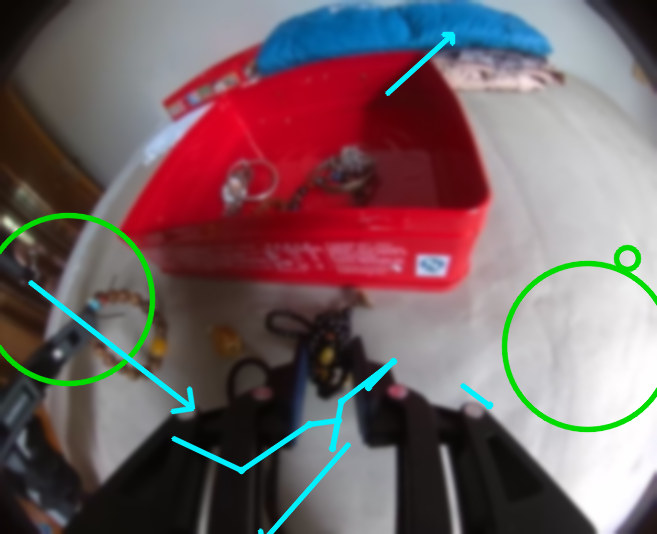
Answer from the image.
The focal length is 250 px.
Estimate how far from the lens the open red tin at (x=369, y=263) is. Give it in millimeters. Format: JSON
{"answer_mm": 119}
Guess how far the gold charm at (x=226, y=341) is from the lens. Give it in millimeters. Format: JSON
{"answer_mm": 148}
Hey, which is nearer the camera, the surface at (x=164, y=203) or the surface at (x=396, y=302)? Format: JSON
{"answer": "surface at (x=396, y=302)"}
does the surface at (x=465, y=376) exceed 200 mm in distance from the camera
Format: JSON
{"answer": false}
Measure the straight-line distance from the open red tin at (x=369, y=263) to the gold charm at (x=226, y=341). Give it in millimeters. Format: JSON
{"answer_mm": 101}
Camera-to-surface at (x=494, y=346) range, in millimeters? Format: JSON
{"answer_mm": 110}
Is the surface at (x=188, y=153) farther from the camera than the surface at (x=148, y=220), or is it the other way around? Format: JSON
{"answer": "surface at (x=188, y=153)"}
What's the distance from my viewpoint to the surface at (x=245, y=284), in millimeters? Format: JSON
{"answer_mm": 173}
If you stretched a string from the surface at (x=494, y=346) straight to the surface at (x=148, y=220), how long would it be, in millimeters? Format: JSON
{"answer_mm": 273}
